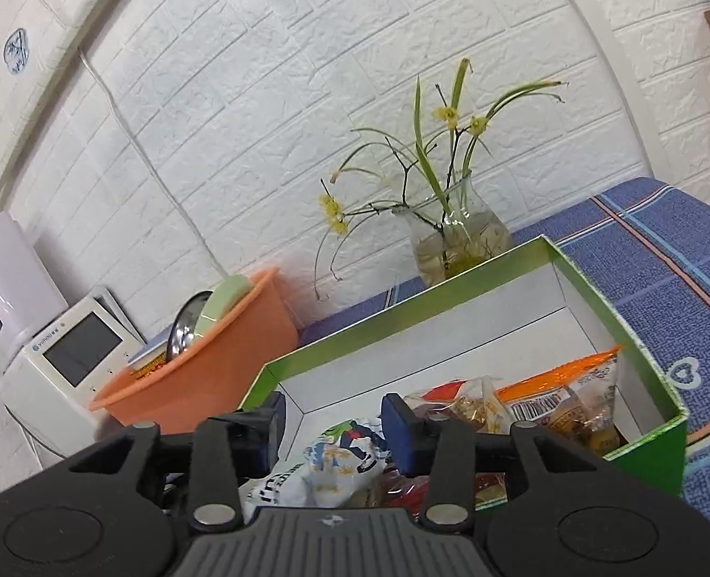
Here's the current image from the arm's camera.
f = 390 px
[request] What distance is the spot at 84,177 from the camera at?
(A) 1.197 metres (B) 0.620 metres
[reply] B
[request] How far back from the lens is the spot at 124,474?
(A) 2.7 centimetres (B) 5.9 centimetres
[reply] B
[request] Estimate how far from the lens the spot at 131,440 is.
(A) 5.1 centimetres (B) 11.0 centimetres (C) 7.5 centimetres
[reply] C
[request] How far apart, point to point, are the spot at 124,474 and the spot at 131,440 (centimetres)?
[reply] 1.8 centimetres.
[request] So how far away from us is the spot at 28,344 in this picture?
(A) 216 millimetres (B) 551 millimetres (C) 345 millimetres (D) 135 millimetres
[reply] B
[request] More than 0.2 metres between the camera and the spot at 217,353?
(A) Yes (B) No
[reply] A
